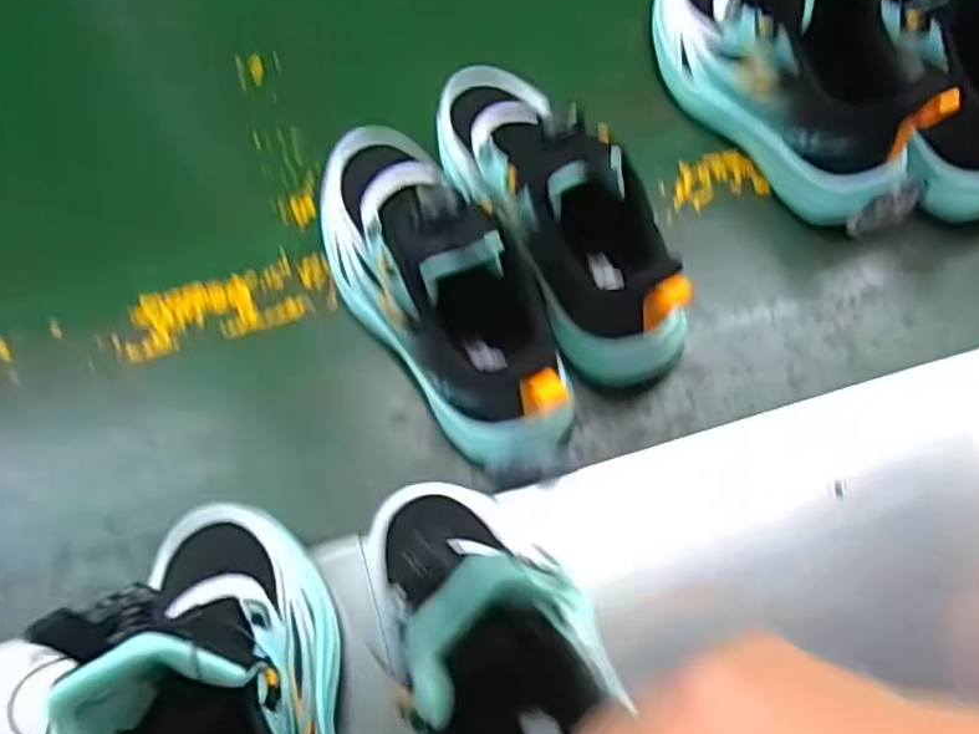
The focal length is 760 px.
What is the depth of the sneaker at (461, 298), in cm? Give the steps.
Edges: (329, 154), (562, 456)
Physical span across the view ≈ 20.4 cm
Span in the image = sqrt((562 - 329)^2 + (456 - 154)^2) = 381 px
Depth = focal length * physical span / span in the image = 760 * 20.4 / 381 = 40.7 cm
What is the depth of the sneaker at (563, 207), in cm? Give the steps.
Edges: (469, 66), (669, 372)
Physical span across the view ≈ 20.8 cm
Span in the image = sqrt((669 - 469)^2 + (372 - 66)^2) = 366 px
Depth = focal length * physical span / span in the image = 760 * 20.8 / 366 = 43.2 cm
